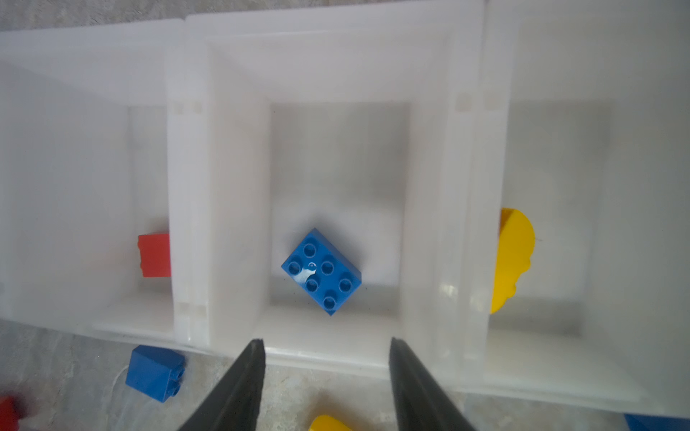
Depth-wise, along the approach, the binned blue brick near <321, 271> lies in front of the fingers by 6.7 centimetres.
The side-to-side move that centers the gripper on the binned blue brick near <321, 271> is 0.9 centimetres to the left.
